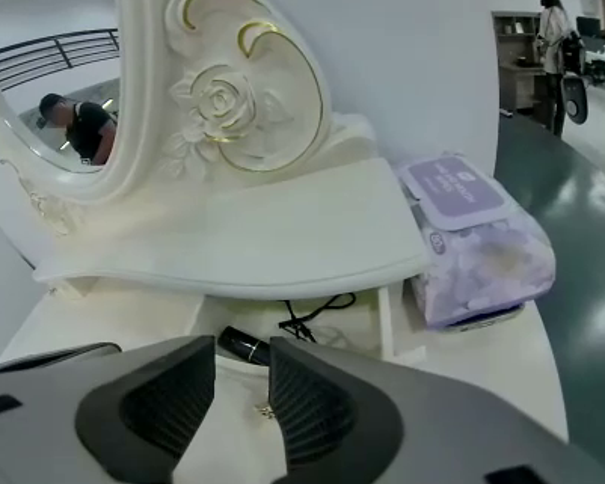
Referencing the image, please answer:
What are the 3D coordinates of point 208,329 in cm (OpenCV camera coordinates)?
(-7.4, 7.4, 17.0)

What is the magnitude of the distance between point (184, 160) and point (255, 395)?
0.251 meters

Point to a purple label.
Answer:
[454,186]

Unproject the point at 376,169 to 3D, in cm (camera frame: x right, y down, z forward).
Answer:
(6.9, -6.4, 20.5)

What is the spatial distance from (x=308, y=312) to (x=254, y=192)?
0.447 feet

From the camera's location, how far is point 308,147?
0.667 ft

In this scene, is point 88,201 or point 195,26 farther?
point 88,201

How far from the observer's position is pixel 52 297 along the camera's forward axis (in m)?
0.369

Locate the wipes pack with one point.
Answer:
(477, 246)

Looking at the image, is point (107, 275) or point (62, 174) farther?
point (62, 174)

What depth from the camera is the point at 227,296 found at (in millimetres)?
155

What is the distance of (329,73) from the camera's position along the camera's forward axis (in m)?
0.176

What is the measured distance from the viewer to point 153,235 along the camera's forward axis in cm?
23.8

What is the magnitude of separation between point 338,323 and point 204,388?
0.127 meters

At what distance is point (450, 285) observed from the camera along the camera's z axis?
0.467 ft

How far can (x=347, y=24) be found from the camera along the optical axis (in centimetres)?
15.0

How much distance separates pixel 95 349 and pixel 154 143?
21.5cm

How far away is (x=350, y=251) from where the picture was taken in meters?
0.146

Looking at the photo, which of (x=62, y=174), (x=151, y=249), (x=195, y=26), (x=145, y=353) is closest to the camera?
(x=145, y=353)
